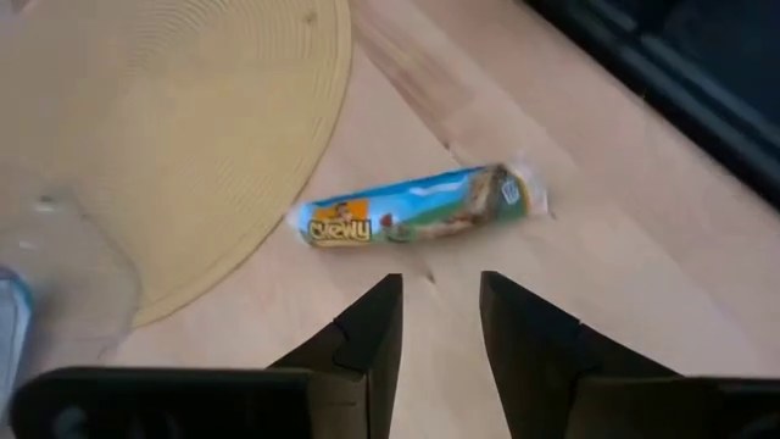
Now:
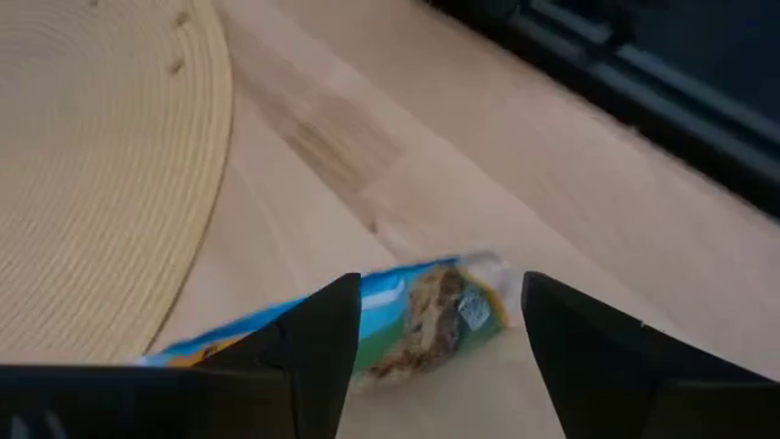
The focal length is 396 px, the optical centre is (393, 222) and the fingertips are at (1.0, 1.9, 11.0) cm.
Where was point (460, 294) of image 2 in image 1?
[504, 179]
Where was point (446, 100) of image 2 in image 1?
[509, 63]
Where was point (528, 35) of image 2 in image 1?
[577, 21]
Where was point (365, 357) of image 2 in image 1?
[440, 214]
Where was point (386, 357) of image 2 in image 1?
[453, 215]
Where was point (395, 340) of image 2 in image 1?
[458, 208]
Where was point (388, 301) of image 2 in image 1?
[454, 189]
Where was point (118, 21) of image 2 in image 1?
out of view
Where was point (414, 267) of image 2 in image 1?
[475, 169]
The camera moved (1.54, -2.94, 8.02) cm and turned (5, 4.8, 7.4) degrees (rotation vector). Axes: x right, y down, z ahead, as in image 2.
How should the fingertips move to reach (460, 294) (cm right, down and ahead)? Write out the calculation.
Same point in image 1: (504, 179)
Lens distortion: small
Without the rotation = (504, 179) rotated by (-5, -4.8, -7.4) degrees = (464, 203)
Parallax in y = 203 - 294 = -91 px
Pixels from centre = 203 - 222 = -19 px
Depth = (focal length * move down - pixels from centre * move ahead) / parallax = (396 * (-2.94) - (-19) * 8.02) / (-91) = (-1164.24 - (-152.38)) / (-91) = -1011.86 / (-91) = 11.1 cm
Right of the camera = (x - centre x) * depth / focal length = (460 - 393) * 11.1 / 396 = 1.9 cm
Down from the camera = (y - centre y) * depth / focal length = (294 - 222) * 11.1 / 396 = 2.0 cm
From the fingertips = (right, down, depth) - fingertips = (1.9, 2.0, 11.1) - (1.0, 1.9, 11.0) = (0.9, 0.1, 0.1) cm
Between the fingers? yes
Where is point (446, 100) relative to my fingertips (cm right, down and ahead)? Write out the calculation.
Same point in image 1: (509, 63)
Lens distortion: small
Without the rotation = (509, 63) rotated by (-5, -4.8, -7.4) degrees = (453, 94)
Parallax in x = 453 - 446 = 7 px, too small to triangulate
Depth ~ 17.3 cm
Right of the camera = (x - centre x) * depth / focal length = (446 - 393) * 17.3 / 396 = 2.3 cm
Down from the camera = (y - centre y) * depth / focal length = (100 - 222) * 17.3 / 396 = -5.3 cm
From the fingertips = (right, down, depth) - fingertips = (2.3, -5.3, 17.3) - (1.0, 1.9, 11.0) = (1.3, -7.2, 6.3) cm
Between the fingers? no
